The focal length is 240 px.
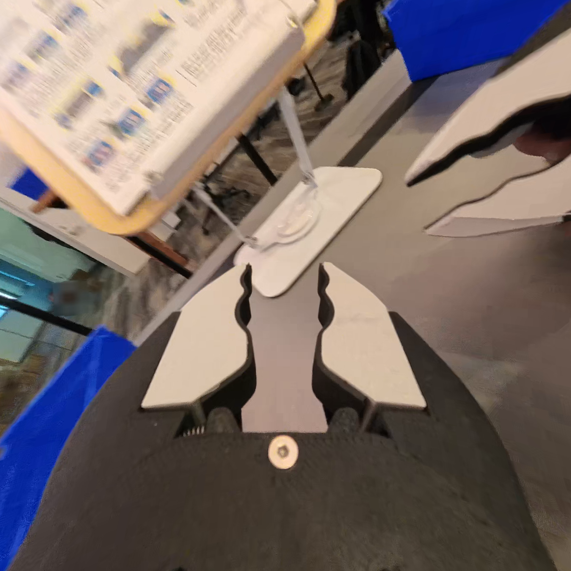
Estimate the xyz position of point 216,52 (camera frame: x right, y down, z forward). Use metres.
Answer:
(-0.069, -0.231, 0.237)

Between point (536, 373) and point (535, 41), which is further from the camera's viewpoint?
point (536, 373)

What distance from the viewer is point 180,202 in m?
4.142

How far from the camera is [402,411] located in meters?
0.060

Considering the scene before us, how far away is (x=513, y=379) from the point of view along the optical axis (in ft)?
0.462

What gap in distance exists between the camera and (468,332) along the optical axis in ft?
0.546

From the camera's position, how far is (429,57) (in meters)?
0.341

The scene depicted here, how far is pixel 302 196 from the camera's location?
391 mm

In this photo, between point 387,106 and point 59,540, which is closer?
point 59,540

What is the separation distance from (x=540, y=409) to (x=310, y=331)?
163mm

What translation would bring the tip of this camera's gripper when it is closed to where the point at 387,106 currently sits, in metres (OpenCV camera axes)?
(0.171, -0.287, 0.256)

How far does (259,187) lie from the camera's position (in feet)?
8.556

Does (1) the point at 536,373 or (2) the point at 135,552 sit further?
(1) the point at 536,373

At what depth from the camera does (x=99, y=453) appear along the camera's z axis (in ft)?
0.171

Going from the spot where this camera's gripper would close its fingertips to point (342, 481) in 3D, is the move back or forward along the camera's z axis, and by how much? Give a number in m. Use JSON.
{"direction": "back", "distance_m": 0.098}

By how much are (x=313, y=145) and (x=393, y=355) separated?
0.525 meters

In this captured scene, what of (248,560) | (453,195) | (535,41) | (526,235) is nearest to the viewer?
(248,560)

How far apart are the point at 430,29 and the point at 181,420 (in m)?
0.488

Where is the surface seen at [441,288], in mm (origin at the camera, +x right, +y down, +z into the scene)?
(126, 2, 193)

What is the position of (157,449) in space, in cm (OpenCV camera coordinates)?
(-2.6, 3.4, 4.9)

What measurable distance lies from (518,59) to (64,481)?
22.1 centimetres

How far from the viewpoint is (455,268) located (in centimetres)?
19.4

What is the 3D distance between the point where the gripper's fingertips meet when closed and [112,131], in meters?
0.244

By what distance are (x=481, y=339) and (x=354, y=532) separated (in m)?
0.170

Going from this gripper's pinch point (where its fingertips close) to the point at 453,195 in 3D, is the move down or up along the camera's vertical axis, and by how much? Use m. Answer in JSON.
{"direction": "up", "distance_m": 0.076}

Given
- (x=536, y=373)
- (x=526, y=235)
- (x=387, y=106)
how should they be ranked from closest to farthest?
(x=536, y=373) → (x=526, y=235) → (x=387, y=106)

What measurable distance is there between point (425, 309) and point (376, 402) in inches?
6.18
